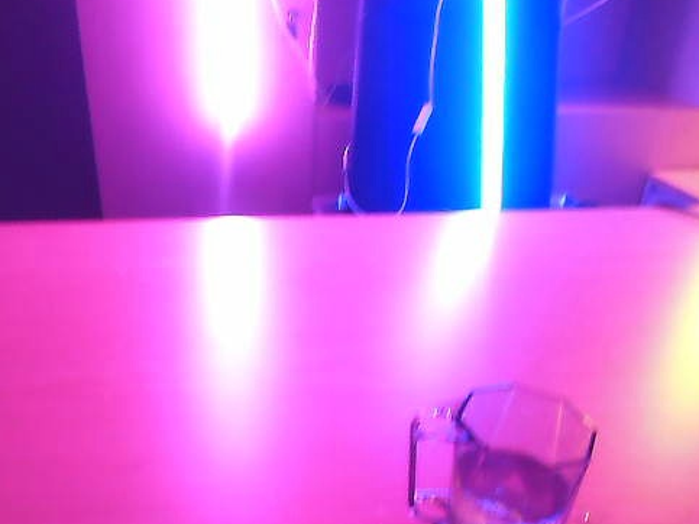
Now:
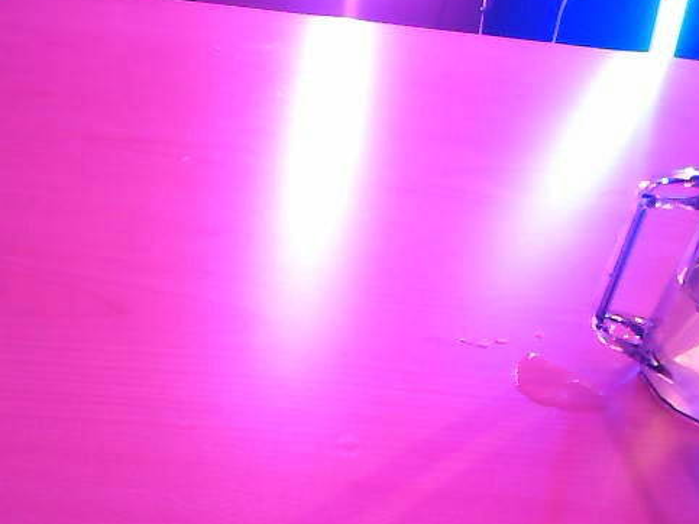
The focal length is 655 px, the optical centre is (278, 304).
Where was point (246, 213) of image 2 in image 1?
[161, 441]
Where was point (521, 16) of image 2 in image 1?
[381, 171]
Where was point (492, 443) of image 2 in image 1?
out of view
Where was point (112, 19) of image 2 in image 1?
[34, 255]
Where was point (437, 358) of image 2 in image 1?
out of view
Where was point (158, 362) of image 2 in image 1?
out of view
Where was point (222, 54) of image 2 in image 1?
[130, 277]
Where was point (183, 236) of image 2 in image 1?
[113, 474]
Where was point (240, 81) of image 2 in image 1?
[148, 304]
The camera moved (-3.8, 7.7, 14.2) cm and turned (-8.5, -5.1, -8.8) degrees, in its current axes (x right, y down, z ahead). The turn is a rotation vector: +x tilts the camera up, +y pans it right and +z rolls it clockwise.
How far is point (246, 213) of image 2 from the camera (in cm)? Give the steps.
Same point in image 1: (161, 441)
Lens distortion: small
Without the rotation = (161, 441) rotated by (8.5, 5.1, 8.8) degrees = (210, 327)
Shift in y = 327 − 213 = 114 px
Pixels from centre = 327 − 304 = 23 px
Depth = (focal length × move down − pixels from centre × move ahead) ÷ shift = (655 × 7.7 − 23 × 14.2) ÷ 114 = (5043.5 − 326.6) ÷ 114 = 4716.9 ÷ 114 = 41.4 cm
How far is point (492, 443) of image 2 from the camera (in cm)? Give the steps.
Same point in image 1: out of view, so can't triangulate
Depth ≈ 28.1 cm
